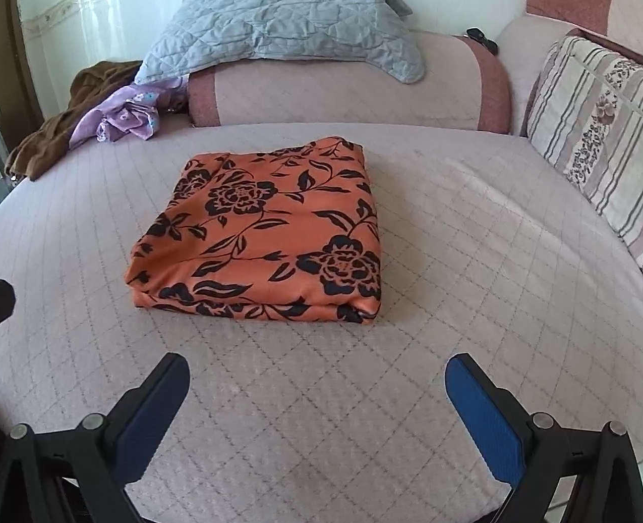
**Question:** Give an estimate of the distance between the point at (121, 304) and the pink quilted sofa seat at (461, 219).
1: 9.6 in
2: 16.6 in
3: 3.2 in
4: 5.5 in
**Answer:** 2: 16.6 in

**Question:** distance from camera to the point at (111, 170)?
1: 20.1 in
2: 11.5 in
**Answer:** 1: 20.1 in

**Question:** How far back from the lens is the point at (348, 46)?
1: 55.2 in
2: 33.9 in
3: 20.8 in
4: 89.9 in
**Answer:** 3: 20.8 in

